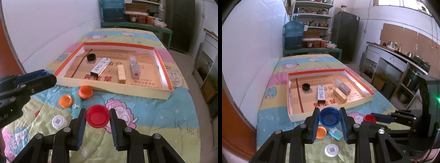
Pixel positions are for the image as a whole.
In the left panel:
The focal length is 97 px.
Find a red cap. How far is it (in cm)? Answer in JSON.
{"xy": [97, 118], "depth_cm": 11.7}
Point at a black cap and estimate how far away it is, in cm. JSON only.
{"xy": [91, 57], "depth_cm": 31.1}
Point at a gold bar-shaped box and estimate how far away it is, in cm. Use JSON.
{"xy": [121, 73], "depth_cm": 23.2}
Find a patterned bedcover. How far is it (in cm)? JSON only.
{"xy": [155, 120], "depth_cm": 15.9}
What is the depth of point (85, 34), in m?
0.612
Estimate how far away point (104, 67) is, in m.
0.270
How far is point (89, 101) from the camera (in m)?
0.208
